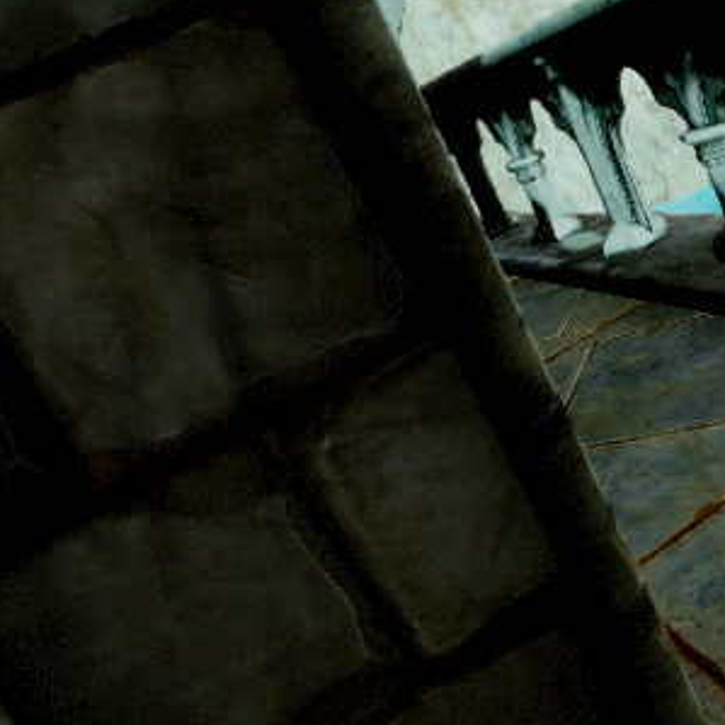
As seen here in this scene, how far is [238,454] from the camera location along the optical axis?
3.22 feet

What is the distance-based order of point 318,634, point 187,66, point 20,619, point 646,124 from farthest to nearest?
1. point 646,124
2. point 318,634
3. point 20,619
4. point 187,66

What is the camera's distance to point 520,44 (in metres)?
3.81

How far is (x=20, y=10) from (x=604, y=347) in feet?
9.45

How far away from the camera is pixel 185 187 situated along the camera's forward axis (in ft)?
3.03

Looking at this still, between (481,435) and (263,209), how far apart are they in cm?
41

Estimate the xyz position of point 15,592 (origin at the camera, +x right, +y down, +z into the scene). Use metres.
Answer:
(-0.38, 0.25, 0.96)

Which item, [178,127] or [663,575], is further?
[663,575]

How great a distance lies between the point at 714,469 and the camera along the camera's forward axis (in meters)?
2.19

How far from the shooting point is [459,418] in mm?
1044

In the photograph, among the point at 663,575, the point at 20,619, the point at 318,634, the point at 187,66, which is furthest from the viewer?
the point at 663,575

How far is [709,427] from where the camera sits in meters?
2.38

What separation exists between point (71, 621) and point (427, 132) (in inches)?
28.0

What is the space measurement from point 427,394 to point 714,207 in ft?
92.3

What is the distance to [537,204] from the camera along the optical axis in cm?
496

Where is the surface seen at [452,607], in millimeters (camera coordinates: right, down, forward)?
(128, 320, 1085)

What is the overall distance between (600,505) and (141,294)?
0.67 metres

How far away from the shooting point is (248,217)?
0.94m

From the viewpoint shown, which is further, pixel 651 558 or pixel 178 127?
pixel 651 558

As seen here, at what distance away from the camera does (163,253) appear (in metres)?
0.92

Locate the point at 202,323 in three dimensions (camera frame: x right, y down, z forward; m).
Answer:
(-0.18, -0.05, 0.94)

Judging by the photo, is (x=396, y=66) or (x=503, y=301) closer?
(x=396, y=66)

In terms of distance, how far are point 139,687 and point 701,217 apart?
3733mm
